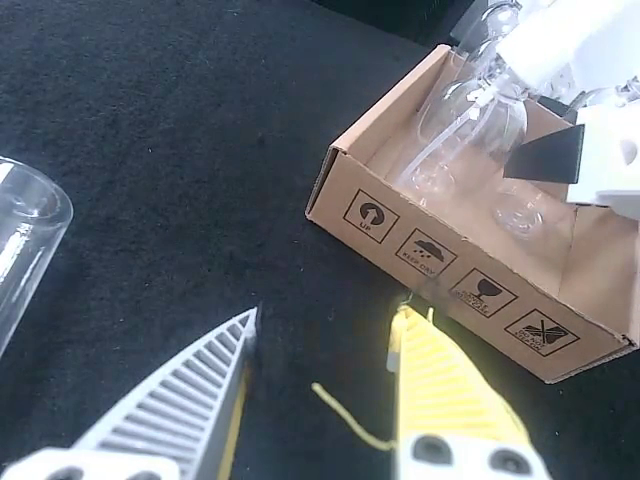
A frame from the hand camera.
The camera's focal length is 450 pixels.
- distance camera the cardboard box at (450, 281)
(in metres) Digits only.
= 0.212
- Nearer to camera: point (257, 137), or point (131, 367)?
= point (131, 367)
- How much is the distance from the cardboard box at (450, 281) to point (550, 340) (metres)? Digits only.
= 0.049
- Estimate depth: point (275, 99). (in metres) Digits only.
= 0.284
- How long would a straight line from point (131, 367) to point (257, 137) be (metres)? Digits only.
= 0.143
